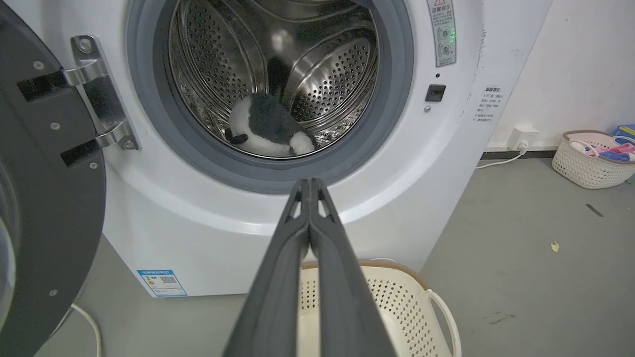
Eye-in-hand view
Estimate depth: pixel x=44, y=216.
23.8 cm

Estimate depth: pixel x=70, y=248.
27.0 cm

Estimate depth: pixel x=225, y=24.
56.7 cm

Estimate depth: pixel x=345, y=174.
38.3 cm

Estimate depth: pixel x=493, y=45.
26.4 cm

Estimate depth: pixel x=40, y=51.
21.0 cm

What's the distance from my viewpoint to pixel x=543, y=230?
74.2 cm

